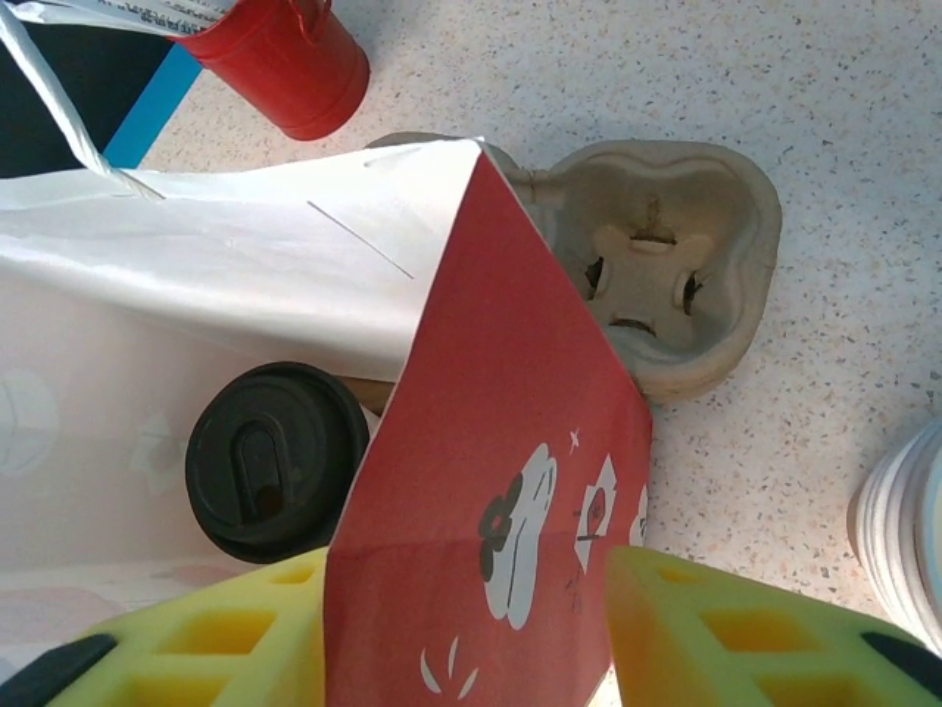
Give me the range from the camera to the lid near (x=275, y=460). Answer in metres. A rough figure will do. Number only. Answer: 0.24
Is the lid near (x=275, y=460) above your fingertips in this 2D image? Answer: Yes.
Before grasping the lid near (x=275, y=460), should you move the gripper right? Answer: No.
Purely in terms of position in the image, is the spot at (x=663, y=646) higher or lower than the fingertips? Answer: Lower.
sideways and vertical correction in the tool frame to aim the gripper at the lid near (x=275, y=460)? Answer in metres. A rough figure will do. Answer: 0.09 to the left, 0.07 down
